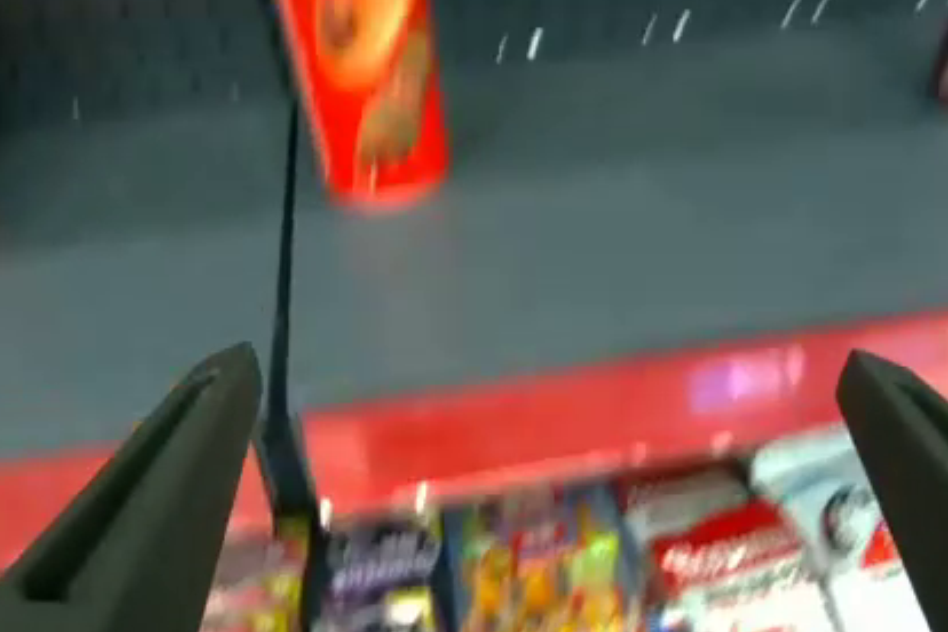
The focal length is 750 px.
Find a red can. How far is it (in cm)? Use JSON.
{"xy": [358, 26], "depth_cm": 31.3}
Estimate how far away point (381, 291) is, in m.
0.310
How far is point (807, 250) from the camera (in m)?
0.313
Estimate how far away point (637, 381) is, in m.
0.272
